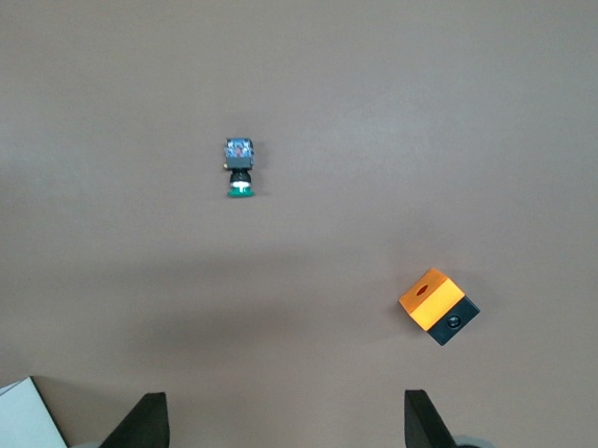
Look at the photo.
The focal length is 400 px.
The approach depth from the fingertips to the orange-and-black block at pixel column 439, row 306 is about 14.5in.
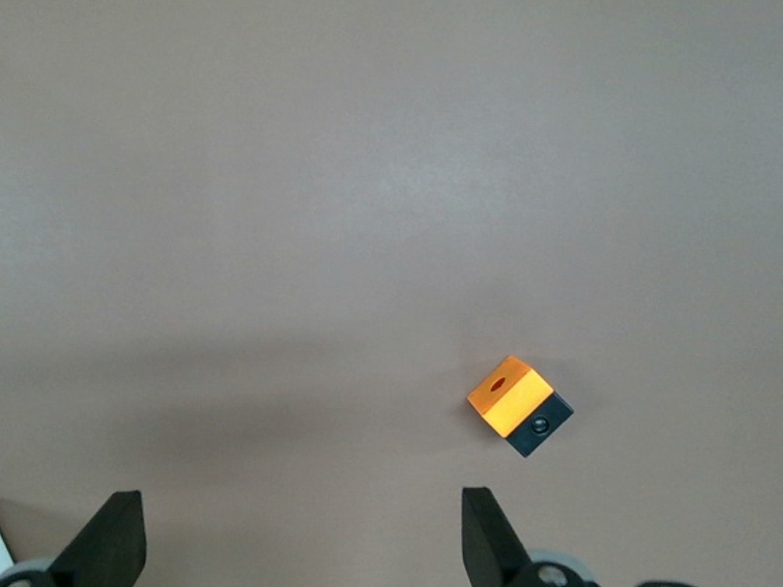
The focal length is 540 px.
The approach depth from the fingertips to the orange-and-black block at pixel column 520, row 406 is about 15.0in.
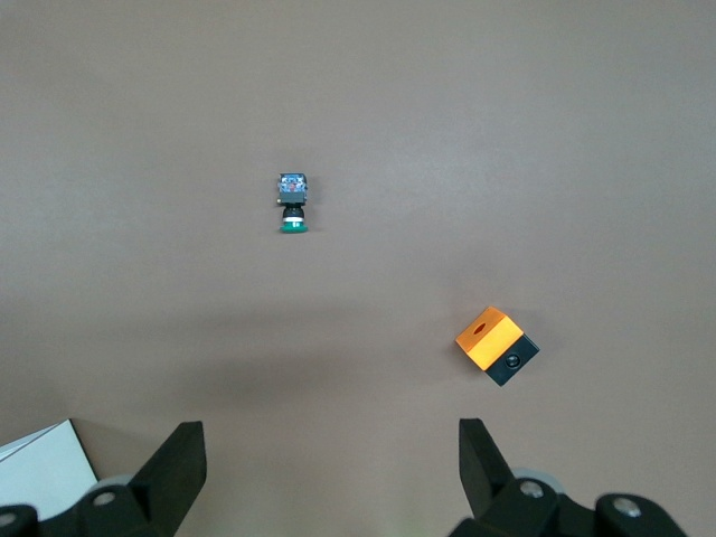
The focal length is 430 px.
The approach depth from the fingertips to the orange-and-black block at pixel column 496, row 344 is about 15.2in.
